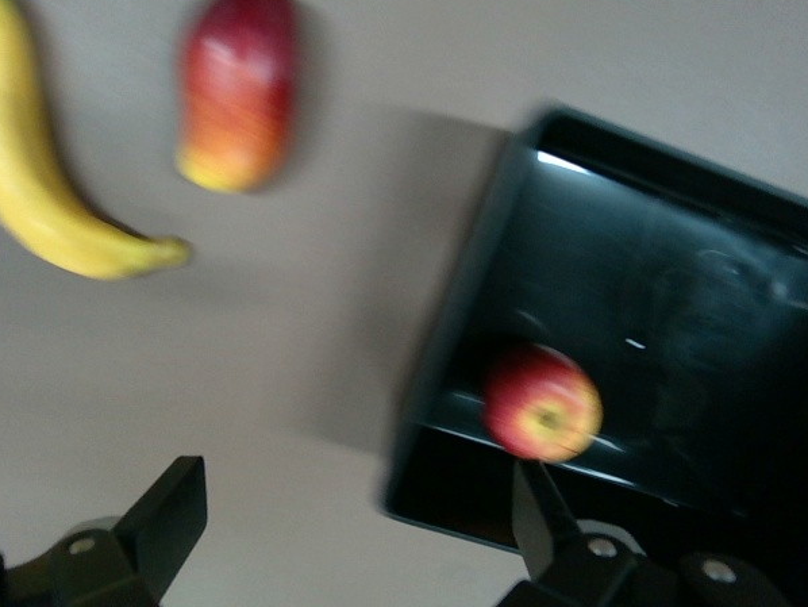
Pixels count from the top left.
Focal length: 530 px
<question>Give me the fingertip distance to the elongated fruit located at (237, 100).</question>
<answer>0.214 metres.</answer>
<question>Is the banana located at (24, 161) further left than the gripper is? Write 1 for yes and 0 for no.</question>
<answer>1</answer>
<question>Relative to the hand, does the apple located at (541, 400) fall on the left or right?</question>
<answer>Right.</answer>
<question>What is the depth value of the apple located at (541, 400)?</question>
<answer>0.326 metres.</answer>
<question>Distance of the banana located at (24, 161) from the lens?</question>
<answer>0.315 metres.</answer>
<question>Teleop check: in the wrist view, should I jog up or down to line up with the banana located at (24, 161), and how far?</question>
<answer>0.125 metres up.</answer>
